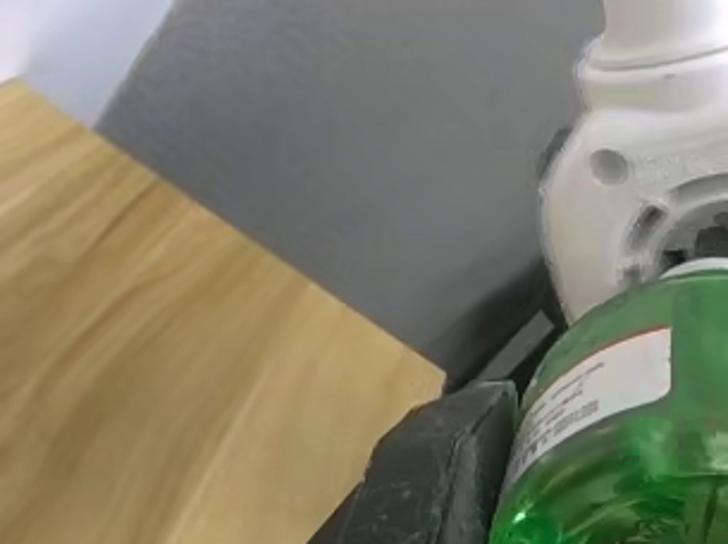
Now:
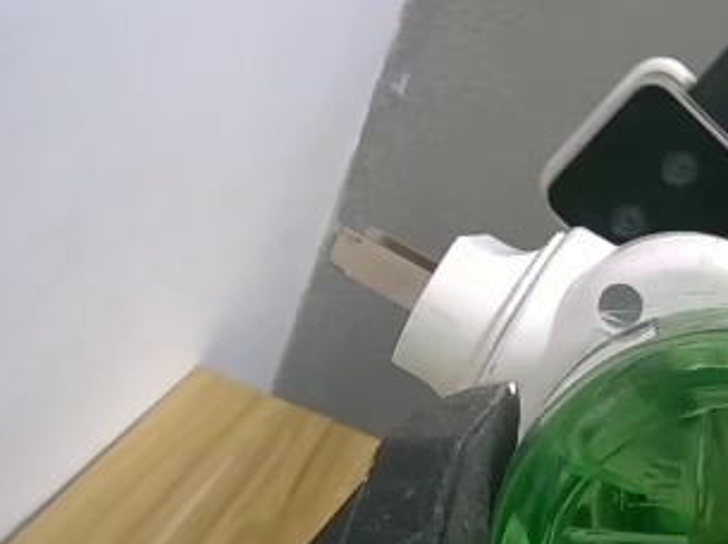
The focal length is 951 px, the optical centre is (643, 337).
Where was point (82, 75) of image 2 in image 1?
out of view
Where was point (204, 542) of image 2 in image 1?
out of view
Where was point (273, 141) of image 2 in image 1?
out of view
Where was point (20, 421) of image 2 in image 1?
out of view
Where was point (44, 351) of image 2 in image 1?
out of view
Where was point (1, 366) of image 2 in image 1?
out of view
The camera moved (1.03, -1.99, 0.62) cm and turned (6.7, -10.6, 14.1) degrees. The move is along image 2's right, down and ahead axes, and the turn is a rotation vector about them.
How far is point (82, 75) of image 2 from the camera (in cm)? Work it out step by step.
In image 1: out of view, so can't triangulate
Depth ≈ 31.7 cm
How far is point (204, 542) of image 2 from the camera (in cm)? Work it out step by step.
In image 1: out of view, so can't triangulate
Depth ≈ 44.9 cm
